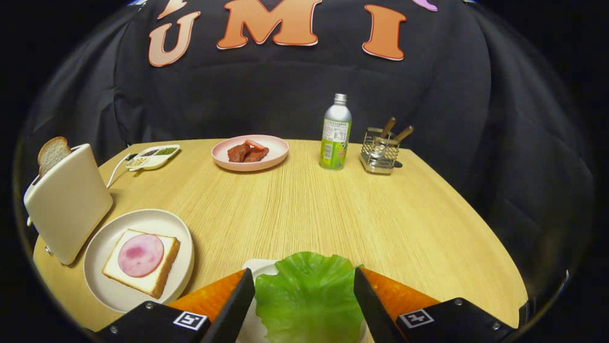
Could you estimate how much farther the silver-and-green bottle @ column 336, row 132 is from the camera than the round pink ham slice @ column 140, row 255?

Estimated 264 mm.

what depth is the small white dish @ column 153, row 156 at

Around 471 mm.

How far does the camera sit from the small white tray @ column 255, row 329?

That's 124 mm.

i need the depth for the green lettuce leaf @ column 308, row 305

147 mm, roughly.

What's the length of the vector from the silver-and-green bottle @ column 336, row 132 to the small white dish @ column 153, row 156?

It's about 520 mm.

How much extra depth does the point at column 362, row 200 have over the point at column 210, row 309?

About 290 mm further away.

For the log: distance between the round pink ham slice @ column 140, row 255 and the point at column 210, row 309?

Just about 181 mm.

